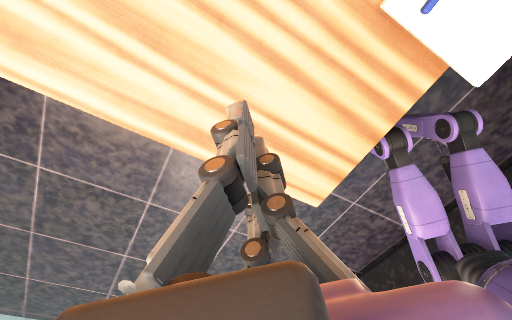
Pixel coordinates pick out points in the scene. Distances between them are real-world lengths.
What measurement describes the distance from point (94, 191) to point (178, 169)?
1.776 feet

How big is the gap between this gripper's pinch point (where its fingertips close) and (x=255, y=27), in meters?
0.25

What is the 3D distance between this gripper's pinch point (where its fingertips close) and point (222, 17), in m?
0.25

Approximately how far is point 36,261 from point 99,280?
452 millimetres

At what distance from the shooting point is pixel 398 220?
1684mm

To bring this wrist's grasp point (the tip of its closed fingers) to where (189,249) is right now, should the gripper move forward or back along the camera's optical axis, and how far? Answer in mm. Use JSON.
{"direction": "back", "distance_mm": 86}

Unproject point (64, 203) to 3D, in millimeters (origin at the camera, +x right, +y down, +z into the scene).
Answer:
(-1180, 268, 1431)

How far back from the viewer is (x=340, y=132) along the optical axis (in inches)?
16.34

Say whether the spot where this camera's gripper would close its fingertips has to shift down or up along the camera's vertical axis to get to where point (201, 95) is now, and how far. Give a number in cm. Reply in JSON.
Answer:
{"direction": "up", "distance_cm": 10.2}

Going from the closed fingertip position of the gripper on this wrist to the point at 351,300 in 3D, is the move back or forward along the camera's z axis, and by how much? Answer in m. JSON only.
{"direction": "back", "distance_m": 0.114}

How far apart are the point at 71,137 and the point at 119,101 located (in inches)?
43.77

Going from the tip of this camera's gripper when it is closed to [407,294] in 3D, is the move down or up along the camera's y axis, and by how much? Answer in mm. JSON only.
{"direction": "down", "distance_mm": 21}

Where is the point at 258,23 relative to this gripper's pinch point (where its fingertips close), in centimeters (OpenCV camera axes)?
(0.3, -18.7, 16.2)

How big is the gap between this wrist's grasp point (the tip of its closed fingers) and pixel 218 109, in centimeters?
24.8

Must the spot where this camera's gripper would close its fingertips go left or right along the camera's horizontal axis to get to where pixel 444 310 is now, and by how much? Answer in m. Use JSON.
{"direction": "right", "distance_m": 0.028}

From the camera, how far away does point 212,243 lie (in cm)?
7.9

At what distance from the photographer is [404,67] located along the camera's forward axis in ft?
1.18

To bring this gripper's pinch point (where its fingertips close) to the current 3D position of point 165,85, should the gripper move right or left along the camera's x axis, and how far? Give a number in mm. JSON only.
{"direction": "left", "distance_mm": 138}

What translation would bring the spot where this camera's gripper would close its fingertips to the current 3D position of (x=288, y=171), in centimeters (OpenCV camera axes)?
(6.4, 2.2, 30.2)

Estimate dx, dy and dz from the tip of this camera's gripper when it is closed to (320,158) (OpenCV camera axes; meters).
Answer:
(0.123, -0.004, 0.289)
